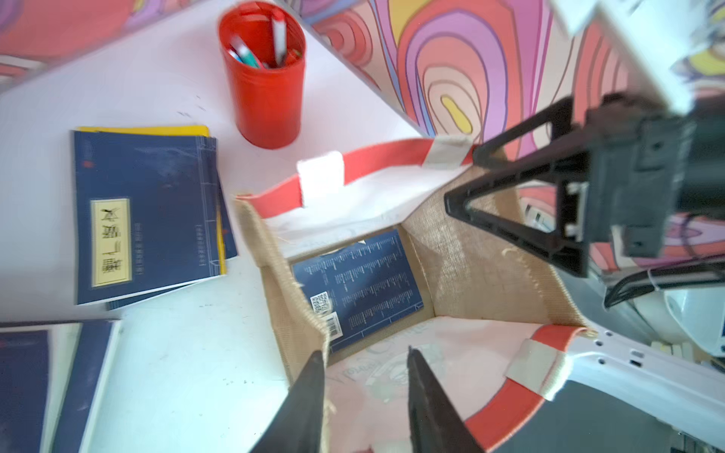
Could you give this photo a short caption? A robot gripper reaches over an open cardboard box on a white table with navy books nearby.
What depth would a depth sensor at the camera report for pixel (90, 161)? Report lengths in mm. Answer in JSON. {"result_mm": 292}
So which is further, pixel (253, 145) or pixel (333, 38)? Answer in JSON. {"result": "pixel (333, 38)"}
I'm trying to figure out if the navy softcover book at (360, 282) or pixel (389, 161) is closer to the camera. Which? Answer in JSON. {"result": "pixel (389, 161)"}
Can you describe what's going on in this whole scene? An open cardboard box with red and white edging sits on a white table, with a dark blue item printed with white text lying inside it. Navy books and a red cup of pens are on the table beside it, and a black robotic gripper reaches in from the right. A colorful swirling pattern fills the background, and the dark fingers of another gripper show at the bottom edge.
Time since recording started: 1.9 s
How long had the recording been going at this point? 1.9 seconds
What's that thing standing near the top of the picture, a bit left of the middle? It's a red cup holding a few pens or markers.
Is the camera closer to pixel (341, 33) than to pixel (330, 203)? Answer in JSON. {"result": false}
